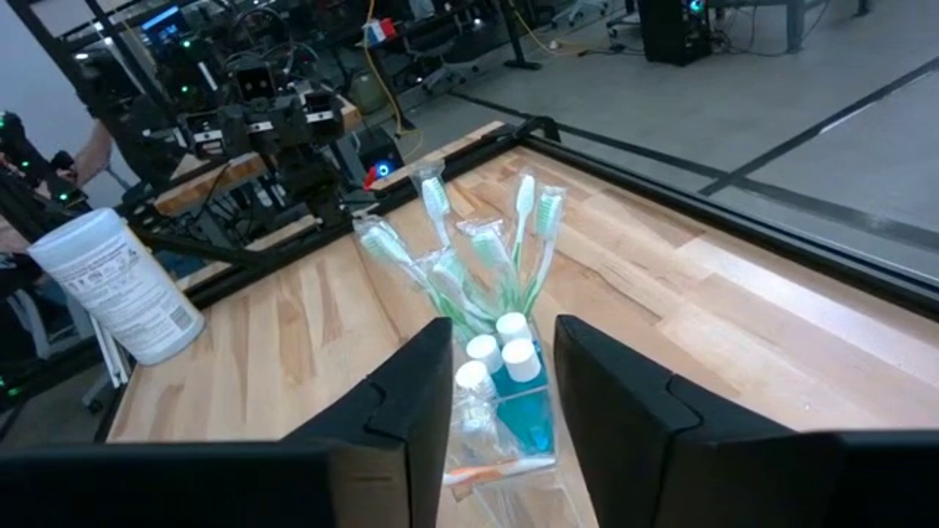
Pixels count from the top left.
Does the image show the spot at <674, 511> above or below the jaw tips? In the image, the spot at <674, 511> is below the jaw tips.
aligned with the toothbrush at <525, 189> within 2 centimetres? No.
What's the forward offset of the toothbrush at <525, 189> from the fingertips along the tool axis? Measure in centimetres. In the pointing direction, the distance still to close between the jaws and the toothbrush at <525, 189> is 28.1 centimetres.
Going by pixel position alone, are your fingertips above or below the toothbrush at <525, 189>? The fingertips appear below the toothbrush at <525, 189> in the image.
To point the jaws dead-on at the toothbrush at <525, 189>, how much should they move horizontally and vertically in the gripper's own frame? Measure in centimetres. To line the gripper up with the toothbrush at <525, 189> in its own frame, it should move 3.6 centimetres to the right and 2.6 centimetres down.
